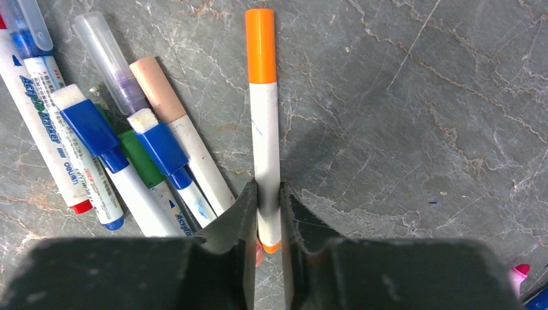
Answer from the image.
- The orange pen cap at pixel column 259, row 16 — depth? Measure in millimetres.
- Roughly 115 millimetres.
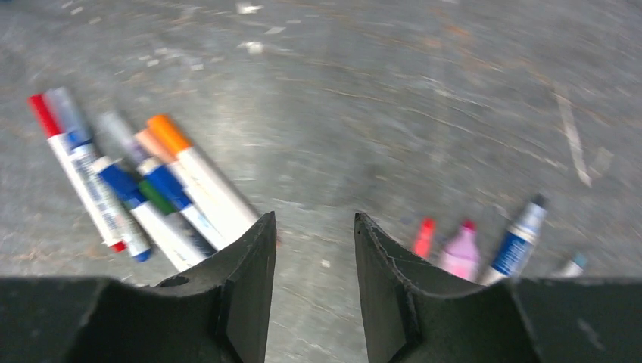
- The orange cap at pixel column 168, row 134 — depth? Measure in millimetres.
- Roughly 224 millimetres.
